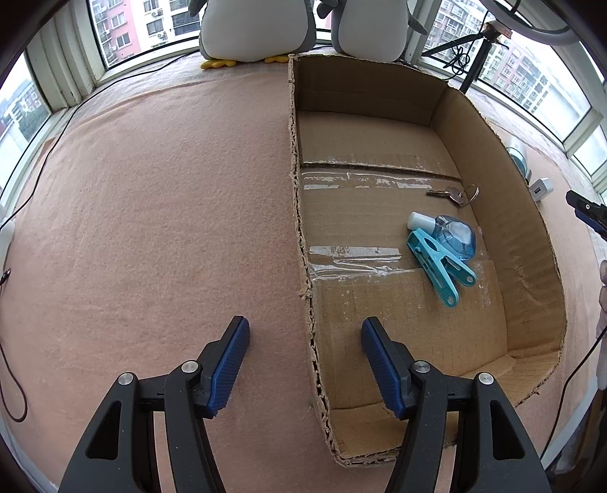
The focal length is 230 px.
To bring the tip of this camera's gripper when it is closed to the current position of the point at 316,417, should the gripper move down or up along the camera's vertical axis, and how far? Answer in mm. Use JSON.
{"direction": "down", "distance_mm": 55}

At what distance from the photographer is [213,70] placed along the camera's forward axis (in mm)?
240

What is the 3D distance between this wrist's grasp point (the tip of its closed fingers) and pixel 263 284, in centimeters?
3.1

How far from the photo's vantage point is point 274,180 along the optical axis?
0.16 metres

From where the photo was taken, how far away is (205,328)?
0.406ft

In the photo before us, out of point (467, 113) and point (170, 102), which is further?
point (170, 102)

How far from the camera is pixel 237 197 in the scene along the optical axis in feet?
0.51

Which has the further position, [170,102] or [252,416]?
[170,102]

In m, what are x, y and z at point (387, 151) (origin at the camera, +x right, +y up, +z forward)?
(0.071, 0.092, 0.178)

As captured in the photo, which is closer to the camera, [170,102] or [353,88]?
[353,88]

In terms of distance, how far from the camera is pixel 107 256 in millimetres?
132

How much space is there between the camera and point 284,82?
0.22 m

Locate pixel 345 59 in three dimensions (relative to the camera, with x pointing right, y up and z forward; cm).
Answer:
(3.6, 17.1, 14.5)

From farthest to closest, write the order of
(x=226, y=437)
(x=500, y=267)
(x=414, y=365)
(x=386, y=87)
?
(x=386, y=87) → (x=500, y=267) → (x=226, y=437) → (x=414, y=365)

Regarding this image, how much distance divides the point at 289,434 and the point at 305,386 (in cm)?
3.2

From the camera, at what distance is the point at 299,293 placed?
13.4 centimetres

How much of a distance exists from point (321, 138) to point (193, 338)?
0.17 m

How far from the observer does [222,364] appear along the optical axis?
80 millimetres

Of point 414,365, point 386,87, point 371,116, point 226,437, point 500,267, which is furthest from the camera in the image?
point 371,116

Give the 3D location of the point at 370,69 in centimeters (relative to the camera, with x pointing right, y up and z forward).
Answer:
(5.9, 17.0, 15.3)

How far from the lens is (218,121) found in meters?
0.19

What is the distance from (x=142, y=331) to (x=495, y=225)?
0.27 meters

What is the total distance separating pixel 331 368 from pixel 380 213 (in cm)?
10.6

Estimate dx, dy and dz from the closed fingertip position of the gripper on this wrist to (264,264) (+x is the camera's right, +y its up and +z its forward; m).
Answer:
(-0.023, 0.031, 0.010)

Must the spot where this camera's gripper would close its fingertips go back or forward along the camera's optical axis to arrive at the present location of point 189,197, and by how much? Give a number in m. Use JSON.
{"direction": "forward", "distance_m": 0.023}
